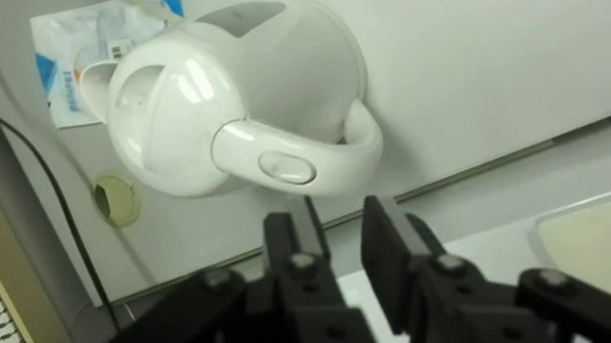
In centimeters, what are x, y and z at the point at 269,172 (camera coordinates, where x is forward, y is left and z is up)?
(39.8, 2.5, -0.1)

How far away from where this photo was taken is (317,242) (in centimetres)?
14.5

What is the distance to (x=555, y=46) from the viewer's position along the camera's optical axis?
53.9 centimetres

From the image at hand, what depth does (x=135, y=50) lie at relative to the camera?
16.12 inches

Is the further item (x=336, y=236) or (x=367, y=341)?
(x=336, y=236)

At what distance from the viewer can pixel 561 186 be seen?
0.478 metres

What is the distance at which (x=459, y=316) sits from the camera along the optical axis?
110 mm

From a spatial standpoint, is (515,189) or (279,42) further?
(515,189)

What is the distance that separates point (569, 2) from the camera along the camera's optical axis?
0.526 meters

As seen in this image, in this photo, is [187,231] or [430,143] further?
[187,231]

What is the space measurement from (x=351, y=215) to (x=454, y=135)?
130 millimetres

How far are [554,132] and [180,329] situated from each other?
0.526m

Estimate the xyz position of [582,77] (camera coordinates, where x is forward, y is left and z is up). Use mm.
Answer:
(539, -235, 81)

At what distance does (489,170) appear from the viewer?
1.945ft

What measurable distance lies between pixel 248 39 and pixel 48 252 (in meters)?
0.484

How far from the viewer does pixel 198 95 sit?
1.292ft

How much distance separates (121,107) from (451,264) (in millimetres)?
342

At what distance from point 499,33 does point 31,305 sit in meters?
0.563

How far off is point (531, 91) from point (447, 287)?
18.51 inches

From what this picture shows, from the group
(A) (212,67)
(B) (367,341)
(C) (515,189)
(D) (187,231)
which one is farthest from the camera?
(D) (187,231)

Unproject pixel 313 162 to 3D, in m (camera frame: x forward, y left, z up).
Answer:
(0.393, -0.004, 0.006)

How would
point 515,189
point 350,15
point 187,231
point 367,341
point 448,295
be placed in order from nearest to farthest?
1. point 367,341
2. point 448,295
3. point 515,189
4. point 350,15
5. point 187,231

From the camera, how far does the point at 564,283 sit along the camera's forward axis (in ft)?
0.425
